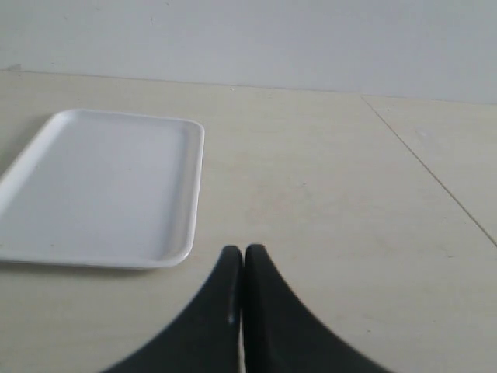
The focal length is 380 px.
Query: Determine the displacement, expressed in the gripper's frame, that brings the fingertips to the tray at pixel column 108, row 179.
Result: 0.144 metres left, then 0.080 metres down, then 0.281 metres forward.
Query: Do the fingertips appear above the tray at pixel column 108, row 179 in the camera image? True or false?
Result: False.
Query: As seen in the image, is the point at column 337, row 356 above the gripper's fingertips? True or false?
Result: False.
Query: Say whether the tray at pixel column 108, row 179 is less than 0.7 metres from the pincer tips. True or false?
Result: True.
